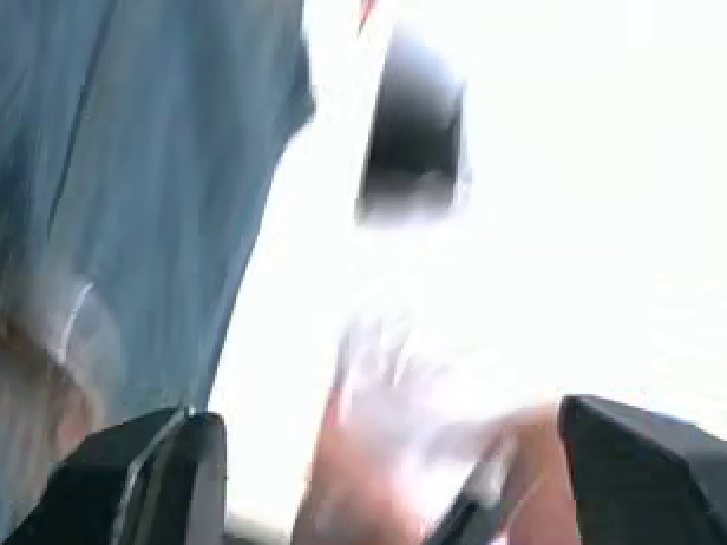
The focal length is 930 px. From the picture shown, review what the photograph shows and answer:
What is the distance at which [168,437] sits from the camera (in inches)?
3.10

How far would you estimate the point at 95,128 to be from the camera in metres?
0.17

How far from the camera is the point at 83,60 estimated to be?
17.3 centimetres

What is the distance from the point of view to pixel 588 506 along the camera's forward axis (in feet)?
0.30

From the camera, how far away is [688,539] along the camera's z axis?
0.07 metres

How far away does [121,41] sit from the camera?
19.1 centimetres
